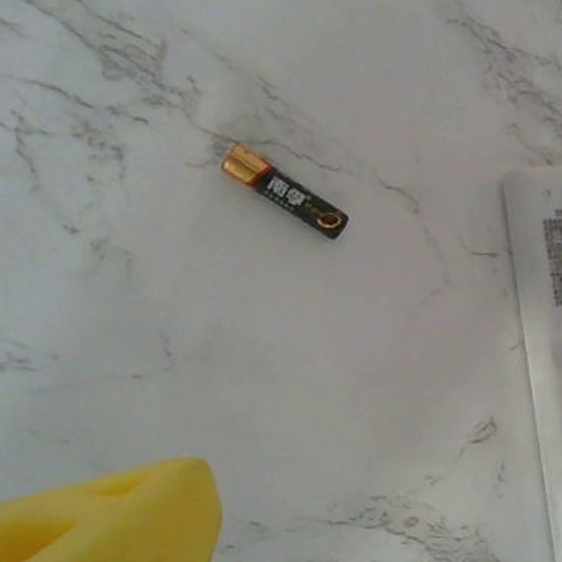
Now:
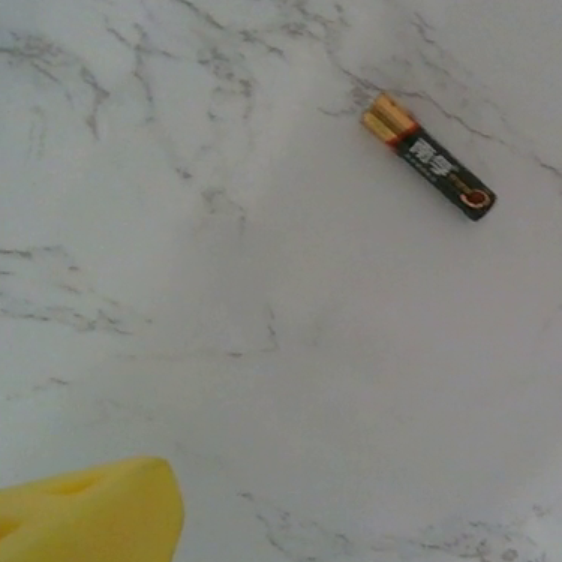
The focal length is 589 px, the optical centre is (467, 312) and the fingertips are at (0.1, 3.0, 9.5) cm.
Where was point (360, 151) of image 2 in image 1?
[224, 194]
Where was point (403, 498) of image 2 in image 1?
[306, 483]
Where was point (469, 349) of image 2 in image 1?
[346, 348]
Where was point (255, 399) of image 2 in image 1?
[160, 413]
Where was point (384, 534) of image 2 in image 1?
[293, 516]
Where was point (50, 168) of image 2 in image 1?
out of view
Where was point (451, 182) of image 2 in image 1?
[307, 209]
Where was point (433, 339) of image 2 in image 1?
[312, 343]
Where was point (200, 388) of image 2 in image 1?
[108, 410]
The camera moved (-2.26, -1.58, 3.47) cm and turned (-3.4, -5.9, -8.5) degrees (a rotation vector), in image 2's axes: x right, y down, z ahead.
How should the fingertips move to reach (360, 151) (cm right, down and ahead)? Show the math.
In image 1: (224, 194)
Lens distortion: small
Without the rotation = (224, 194) rotated by (3.4, 5.9, 8.5) degrees = (311, 132)
Shift in x = 311 - 360 = -49 px
Pixels from centre = 311 - 467 = -156 px
Depth = (focal length · move right - pixels from centre · move ahead) / shift = (589 · (-2.26) - (-156) · 3.47) / (-49) = (-1331.14 - (-541.32)) / (-49) = -789.82 / (-49) = 16.1 cm
Right of the camera = (x - centre x) · depth / focal length = (360 - 467) · 16.1 / 589 = -2.9 cm
Down from the camera = (y - centre y) · depth / focal length = (151 - 312) · 16.1 / 589 = -4.4 cm
From the fingertips = (right, down, depth) - fingertips = (-2.9, -4.4, 16.1) - (0.1, 3.0, 9.5) = (-3.0, -7.4, 6.6) cm
Is that point where the fingertips would close? no
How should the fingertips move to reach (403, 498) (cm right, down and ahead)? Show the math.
In image 1: (306, 483)
Lens distortion: small
Without the rotation = (306, 483) rotated by (3.4, 5.9, 8.5) degrees = (351, 422)
Shift in y = 422 - 498 = -76 px
Pixels from centre = 422 - 312 = 110 px
Depth = (focal length · move down - pixels from centre · move ahead) / shift = (589 · (-1.58) - 110 · 3.47) / (-76) = (-930.62 - 381.7) / (-76) = -1312.32 / (-76) = 17.3 cm
Right of the camera = (x - centre x) · depth / focal length = (403 - 467) · 17.3 / 589 = -1.9 cm
Down from the camera = (y - centre y) · depth / focal length = (498 - 312) · 17.3 / 589 = 5.5 cm
From the fingertips = (right, down, depth) - fingertips = (-1.9, 5.5, 17.3) - (0.1, 3.0, 9.5) = (-2.0, 2.5, 7.8) cm
Is that point where the fingertips would close? no
